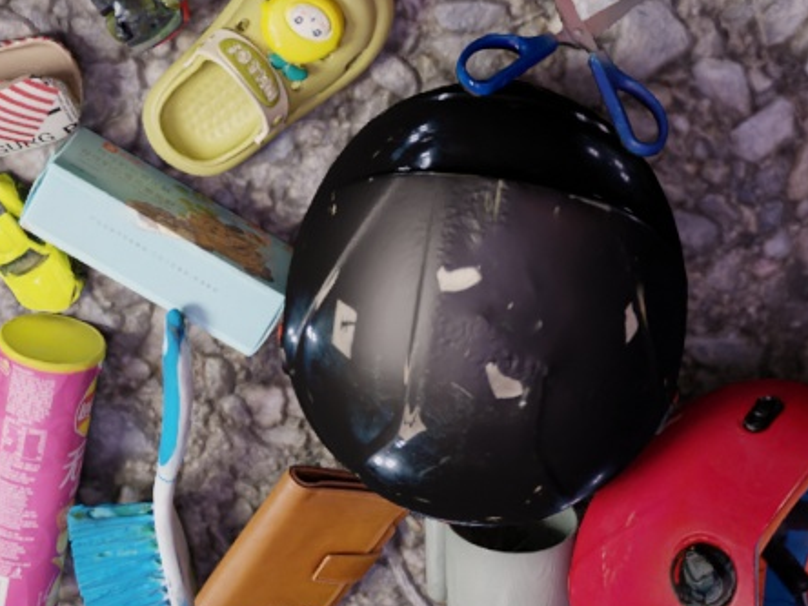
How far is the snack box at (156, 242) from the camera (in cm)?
106.2
